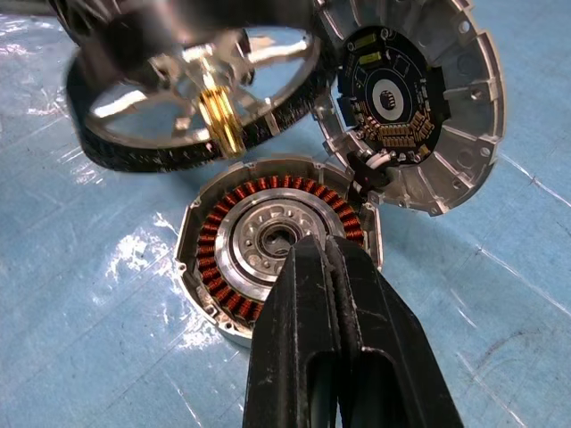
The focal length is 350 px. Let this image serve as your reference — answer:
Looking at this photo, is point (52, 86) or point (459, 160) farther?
point (52, 86)

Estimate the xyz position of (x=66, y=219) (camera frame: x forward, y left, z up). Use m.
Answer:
(0.211, 0.128, -0.003)

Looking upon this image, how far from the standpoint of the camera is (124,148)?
11.4cm

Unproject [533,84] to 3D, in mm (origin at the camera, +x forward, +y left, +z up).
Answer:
(250, -182, 94)

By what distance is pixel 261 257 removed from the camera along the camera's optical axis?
16.3 centimetres

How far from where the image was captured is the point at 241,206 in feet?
0.574

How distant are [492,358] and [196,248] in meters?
0.144

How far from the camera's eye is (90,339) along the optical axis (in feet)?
0.561

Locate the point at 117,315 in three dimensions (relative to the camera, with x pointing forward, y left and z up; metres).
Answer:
(0.177, 0.082, -0.051)

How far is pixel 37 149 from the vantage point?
9.66 inches

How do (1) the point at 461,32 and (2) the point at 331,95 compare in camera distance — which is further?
(2) the point at 331,95

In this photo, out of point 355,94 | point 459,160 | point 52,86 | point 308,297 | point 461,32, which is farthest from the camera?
point 52,86

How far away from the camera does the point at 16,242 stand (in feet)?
0.670

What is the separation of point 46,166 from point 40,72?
111 mm

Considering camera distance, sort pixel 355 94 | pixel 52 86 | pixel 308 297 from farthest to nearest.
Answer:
pixel 52 86 > pixel 355 94 > pixel 308 297

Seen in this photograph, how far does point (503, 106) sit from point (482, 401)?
12.1 cm

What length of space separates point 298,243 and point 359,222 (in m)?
0.090

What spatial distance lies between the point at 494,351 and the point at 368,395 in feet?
0.424

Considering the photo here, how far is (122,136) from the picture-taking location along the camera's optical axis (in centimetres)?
11.5

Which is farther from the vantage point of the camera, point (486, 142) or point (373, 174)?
point (373, 174)

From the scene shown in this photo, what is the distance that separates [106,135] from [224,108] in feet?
0.125

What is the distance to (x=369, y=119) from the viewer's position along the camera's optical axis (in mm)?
148

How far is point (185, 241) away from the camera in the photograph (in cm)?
16.5
